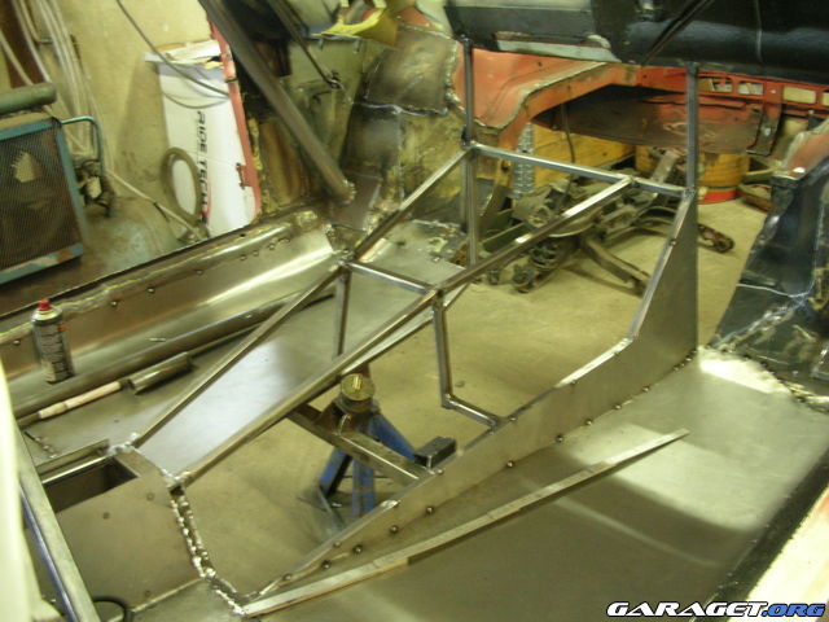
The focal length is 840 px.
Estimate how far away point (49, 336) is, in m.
1.91
